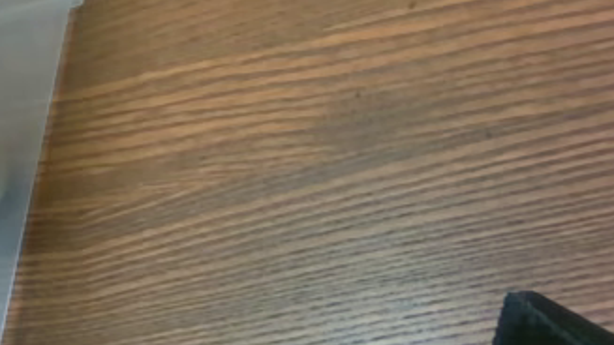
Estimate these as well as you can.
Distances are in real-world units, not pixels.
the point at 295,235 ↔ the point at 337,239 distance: 15 mm
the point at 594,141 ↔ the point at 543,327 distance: 163 mm
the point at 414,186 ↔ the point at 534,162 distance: 42 mm
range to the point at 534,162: 234 mm
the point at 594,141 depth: 234 mm
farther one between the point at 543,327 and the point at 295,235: The point at 295,235
